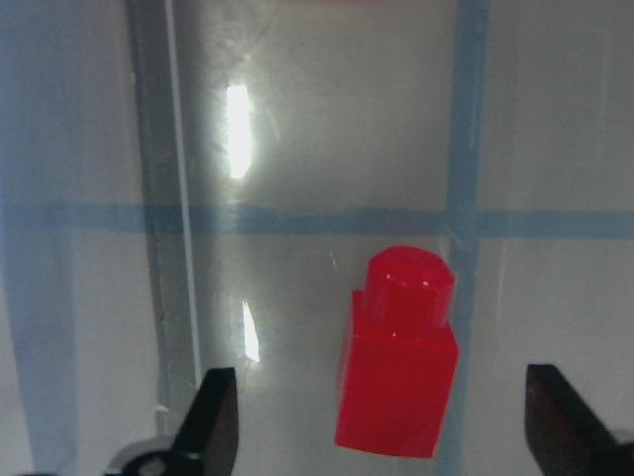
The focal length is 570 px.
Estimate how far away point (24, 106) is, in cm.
13.6
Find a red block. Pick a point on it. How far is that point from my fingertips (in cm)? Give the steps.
Where the fingertips would meet: pixel (378, 387), depth ≈ 16.0 cm
Red block: pixel (398, 361), depth ≈ 16.5 cm
Ahead = object depth - fingertip depth = 16.5 - 16.0 = 0.5 cm
Right of the fingertips ≈ 0.6 cm
Down from the fingertips ≈ -0.6 cm
Distance = √(ahead² + right² + down²) = √(0.5² + 0.6² + (-0.6)²) = 1.0 cm
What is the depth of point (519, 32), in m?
0.176
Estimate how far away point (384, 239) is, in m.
0.193
